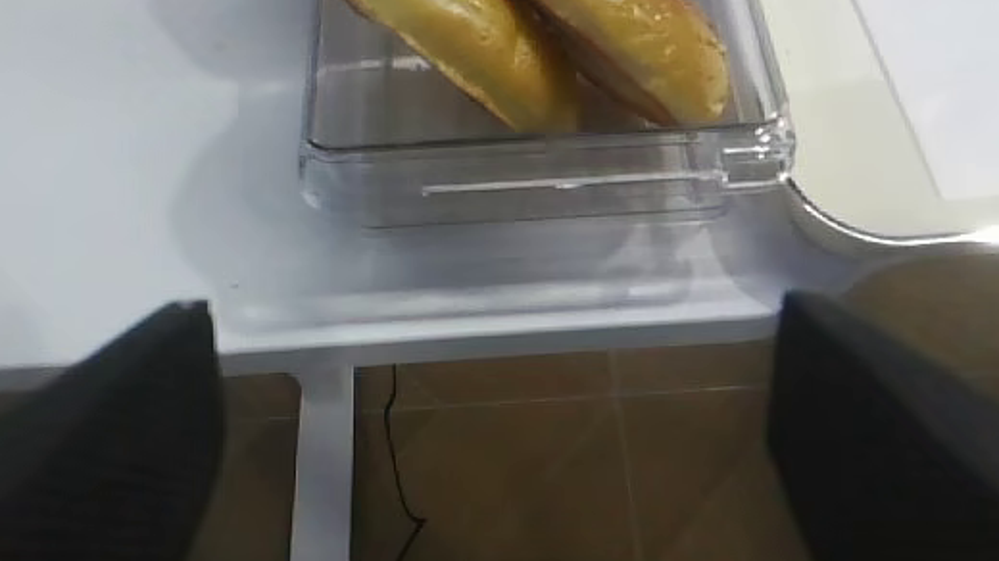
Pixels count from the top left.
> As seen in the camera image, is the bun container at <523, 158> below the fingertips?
No
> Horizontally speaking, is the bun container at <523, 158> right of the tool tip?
Yes
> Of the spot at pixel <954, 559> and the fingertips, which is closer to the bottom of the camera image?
The spot at pixel <954, 559>
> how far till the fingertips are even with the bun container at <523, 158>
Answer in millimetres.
133 millimetres
